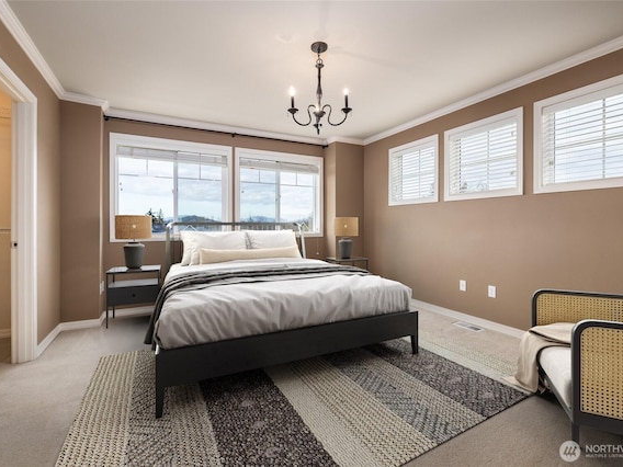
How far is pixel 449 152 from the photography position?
3942 mm

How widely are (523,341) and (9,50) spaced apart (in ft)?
13.4

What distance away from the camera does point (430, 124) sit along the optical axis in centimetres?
419

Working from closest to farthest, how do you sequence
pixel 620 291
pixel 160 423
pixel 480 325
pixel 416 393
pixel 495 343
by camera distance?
pixel 160 423
pixel 416 393
pixel 620 291
pixel 495 343
pixel 480 325

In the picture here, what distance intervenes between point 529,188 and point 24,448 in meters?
4.17

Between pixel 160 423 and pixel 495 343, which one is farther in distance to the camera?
pixel 495 343

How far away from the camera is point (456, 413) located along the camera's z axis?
1887 millimetres

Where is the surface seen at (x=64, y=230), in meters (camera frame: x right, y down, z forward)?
(-2.65, -0.03, 3.41)

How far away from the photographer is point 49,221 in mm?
3104

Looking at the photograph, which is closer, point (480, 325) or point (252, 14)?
point (252, 14)

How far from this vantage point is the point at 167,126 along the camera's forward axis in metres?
4.22

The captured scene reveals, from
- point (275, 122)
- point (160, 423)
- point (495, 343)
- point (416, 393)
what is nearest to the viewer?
point (160, 423)

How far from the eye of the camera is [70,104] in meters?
3.44

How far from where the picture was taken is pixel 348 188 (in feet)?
17.1

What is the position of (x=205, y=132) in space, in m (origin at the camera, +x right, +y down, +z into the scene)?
(-1.48, -1.41, 4.44)

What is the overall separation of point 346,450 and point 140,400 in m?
1.32

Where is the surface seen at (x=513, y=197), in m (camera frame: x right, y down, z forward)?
(2.07, -0.37, 3.28)

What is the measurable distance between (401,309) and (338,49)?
2.21m

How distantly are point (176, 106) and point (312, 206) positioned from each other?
2460 millimetres

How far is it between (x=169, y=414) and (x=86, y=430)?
0.41 meters

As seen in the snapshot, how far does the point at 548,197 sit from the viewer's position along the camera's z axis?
300cm

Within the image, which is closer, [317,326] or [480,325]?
[317,326]

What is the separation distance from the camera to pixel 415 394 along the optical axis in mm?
2109
